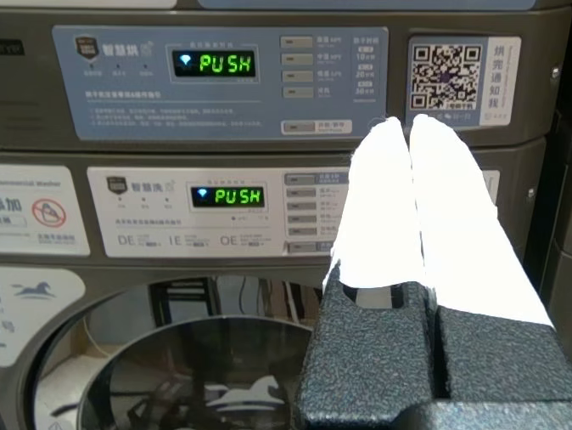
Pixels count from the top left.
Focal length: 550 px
Question: What is the depth value of the control panels?
Answer: ~47.9 cm.

Question: How wide is the control panels from the gripper's point of view?
Answer: ~10.1 cm.

Question: What's the overall length of the control panels?
Answer: ~28.0 cm.

